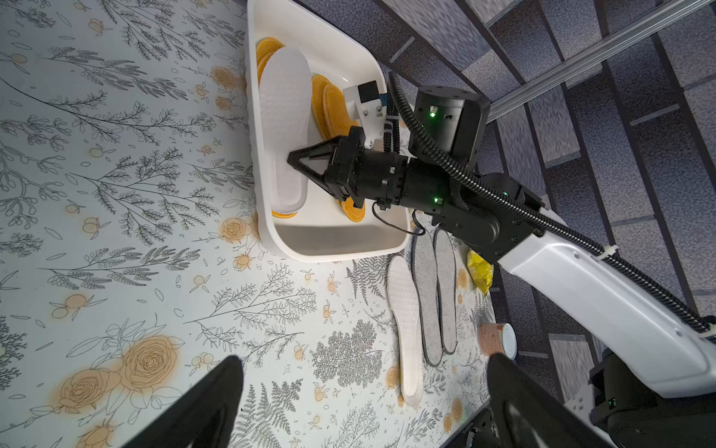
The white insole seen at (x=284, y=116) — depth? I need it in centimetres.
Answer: 34.9 centimetres
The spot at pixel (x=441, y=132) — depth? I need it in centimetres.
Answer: 23.0 centimetres
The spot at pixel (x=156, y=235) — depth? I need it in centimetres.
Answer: 25.9 centimetres
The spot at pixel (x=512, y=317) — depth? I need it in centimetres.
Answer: 74.2 centimetres
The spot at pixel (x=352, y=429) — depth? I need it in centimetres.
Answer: 35.4 centimetres
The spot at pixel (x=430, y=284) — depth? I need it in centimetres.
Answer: 54.0 centimetres
